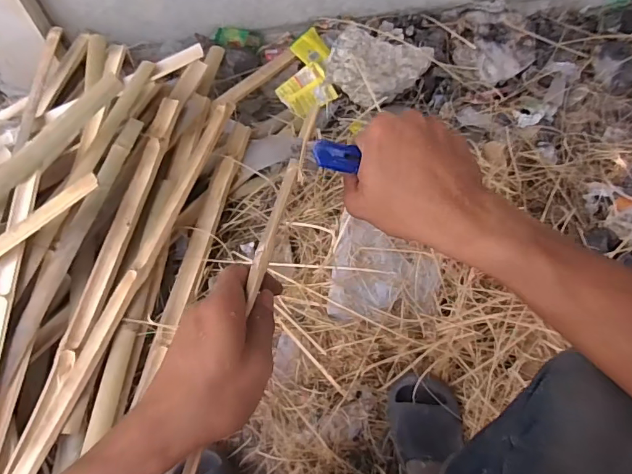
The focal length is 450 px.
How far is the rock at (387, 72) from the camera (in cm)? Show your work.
Endpoints: (331, 45), (425, 72)
Actual size ≈ 22.7 cm
Size in the image = sqrt((425 - 331)^2 + (72 - 45)^2) = 98 px
Depth = focal length * actual size / size in the image = 450 * 22.7 / 98 = 104.2 cm
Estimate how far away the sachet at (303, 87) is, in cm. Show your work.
Endpoints: (281, 102), (325, 74)
Actual size ≈ 12.5 cm
Size in the image = sqrt((325 - 281)^2 + (102 - 74)^2) = 52 px
Depth = focal length * actual size / size in the image = 450 * 12.5 / 52 = 108.2 cm
